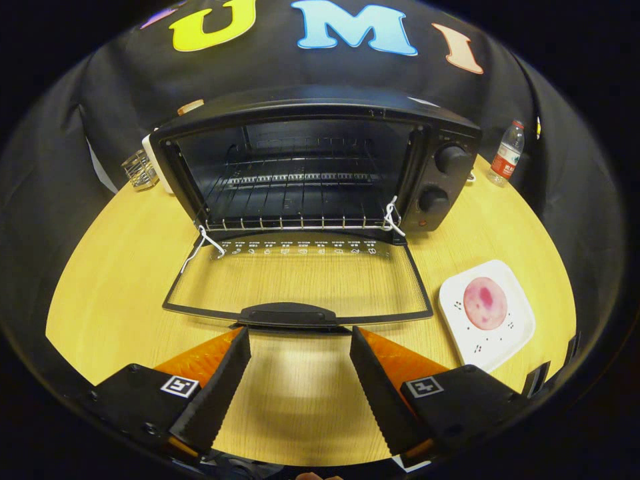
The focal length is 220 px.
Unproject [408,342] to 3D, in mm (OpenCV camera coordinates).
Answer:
(96, 123, 189)

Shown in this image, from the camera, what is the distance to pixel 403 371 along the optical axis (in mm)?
81

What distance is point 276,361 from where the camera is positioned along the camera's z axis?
0.582ft

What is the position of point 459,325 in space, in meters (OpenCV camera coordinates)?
(0.167, 0.113, 0.194)

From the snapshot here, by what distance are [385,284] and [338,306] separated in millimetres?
66

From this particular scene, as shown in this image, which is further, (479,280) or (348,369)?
(479,280)

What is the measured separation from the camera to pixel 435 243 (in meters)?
0.29

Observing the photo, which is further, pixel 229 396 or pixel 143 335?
pixel 143 335

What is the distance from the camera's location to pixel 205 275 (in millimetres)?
249

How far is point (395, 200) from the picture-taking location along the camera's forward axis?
0.774ft

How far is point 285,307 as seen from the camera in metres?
0.18

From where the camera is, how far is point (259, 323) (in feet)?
0.56

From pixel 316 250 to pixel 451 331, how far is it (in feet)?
0.69

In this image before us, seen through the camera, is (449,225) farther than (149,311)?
Yes

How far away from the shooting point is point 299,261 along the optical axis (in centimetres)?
27.1

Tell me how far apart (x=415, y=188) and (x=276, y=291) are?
0.21 m

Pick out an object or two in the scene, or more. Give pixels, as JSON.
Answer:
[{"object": "black toaster oven", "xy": [314, 166]}, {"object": "wire rack", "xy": [300, 193]}, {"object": "small wire holder", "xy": [140, 171]}, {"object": "white square plate", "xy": [516, 333]}, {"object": "water bottle", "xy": [507, 153]}]

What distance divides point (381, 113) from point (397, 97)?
0.10 metres
